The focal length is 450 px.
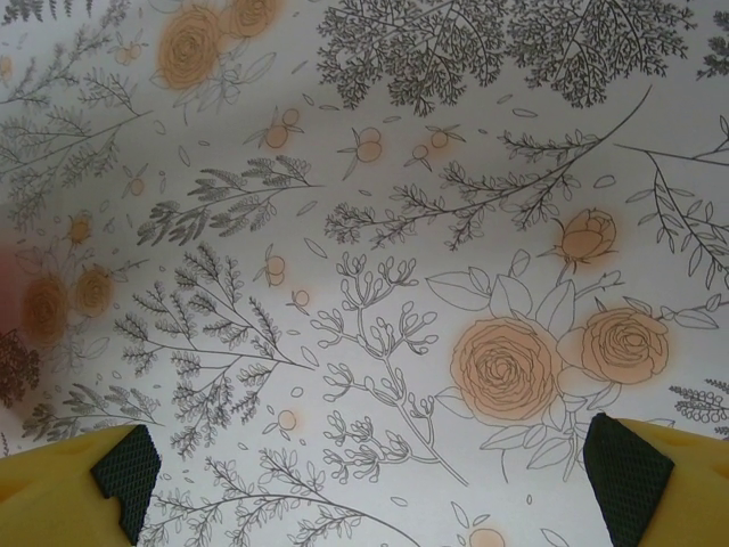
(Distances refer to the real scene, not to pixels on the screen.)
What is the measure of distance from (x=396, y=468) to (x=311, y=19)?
0.201 m

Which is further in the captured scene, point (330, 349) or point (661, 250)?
point (330, 349)

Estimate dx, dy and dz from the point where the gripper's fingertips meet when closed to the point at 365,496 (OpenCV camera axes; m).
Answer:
(-0.002, 0.057, 0.090)

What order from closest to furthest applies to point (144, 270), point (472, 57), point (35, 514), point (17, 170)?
point (35, 514) < point (472, 57) < point (144, 270) < point (17, 170)

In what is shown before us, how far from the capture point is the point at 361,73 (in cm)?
19.3

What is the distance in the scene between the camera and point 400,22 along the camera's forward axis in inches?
7.40

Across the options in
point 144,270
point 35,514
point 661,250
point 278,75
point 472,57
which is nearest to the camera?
point 35,514

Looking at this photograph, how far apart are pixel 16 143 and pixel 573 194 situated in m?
0.324

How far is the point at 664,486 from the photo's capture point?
7.2 cm

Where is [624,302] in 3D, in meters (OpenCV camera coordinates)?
(0.089, 0.010, 0.153)

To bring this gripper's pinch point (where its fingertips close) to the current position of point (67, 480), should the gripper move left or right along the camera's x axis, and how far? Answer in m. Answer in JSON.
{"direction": "left", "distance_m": 0.047}

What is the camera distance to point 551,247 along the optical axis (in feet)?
0.532

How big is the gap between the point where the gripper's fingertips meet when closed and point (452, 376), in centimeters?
8.6

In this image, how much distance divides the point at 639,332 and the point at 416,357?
80 mm

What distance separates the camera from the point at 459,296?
17.4 centimetres

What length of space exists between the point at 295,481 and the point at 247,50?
20.4cm

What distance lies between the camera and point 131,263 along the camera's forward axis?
0.238m

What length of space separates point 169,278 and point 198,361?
46mm

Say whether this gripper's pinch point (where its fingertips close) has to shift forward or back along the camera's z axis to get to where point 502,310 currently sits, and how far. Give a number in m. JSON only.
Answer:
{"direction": "forward", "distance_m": 0.074}

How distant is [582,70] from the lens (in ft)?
0.528

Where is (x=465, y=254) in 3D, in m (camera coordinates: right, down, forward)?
(0.038, -0.007, 0.173)

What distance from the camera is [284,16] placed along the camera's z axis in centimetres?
21.0

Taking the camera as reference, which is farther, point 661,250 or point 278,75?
point 278,75

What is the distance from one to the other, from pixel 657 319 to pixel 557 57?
0.101 m

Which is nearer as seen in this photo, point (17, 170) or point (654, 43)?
point (654, 43)

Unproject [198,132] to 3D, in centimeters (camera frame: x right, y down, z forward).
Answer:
(-8.6, -7.1, 22.5)

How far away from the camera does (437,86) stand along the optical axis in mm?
181
